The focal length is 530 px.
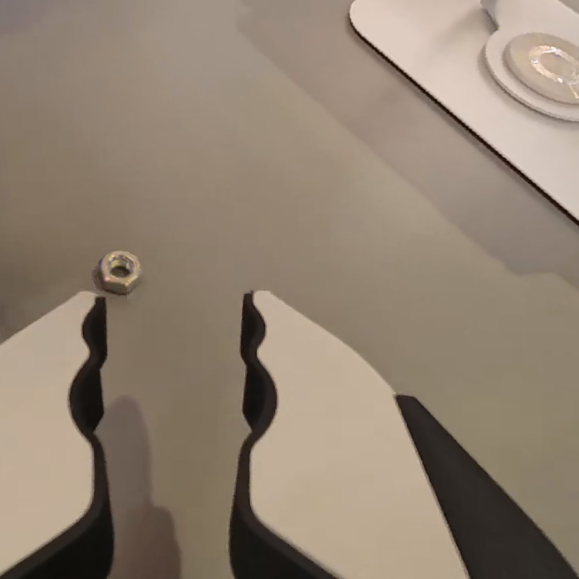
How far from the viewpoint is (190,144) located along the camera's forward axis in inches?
10.72

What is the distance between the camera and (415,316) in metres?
0.26

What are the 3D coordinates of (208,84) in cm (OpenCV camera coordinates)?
(-4.9, -11.2, 30.1)

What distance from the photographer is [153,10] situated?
0.32 meters

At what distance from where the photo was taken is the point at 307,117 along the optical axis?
1.015ft

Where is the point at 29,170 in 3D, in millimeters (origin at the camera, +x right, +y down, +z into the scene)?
(-123, -56, 233)

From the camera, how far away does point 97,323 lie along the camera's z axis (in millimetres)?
111

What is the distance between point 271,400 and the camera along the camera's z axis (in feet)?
0.30

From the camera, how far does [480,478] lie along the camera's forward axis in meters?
0.08

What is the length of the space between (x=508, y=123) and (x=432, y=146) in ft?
0.17

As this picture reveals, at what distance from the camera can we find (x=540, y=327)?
277 millimetres

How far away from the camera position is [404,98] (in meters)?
0.34

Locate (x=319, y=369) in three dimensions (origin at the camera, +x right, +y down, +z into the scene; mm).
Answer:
(4, 15, 101)
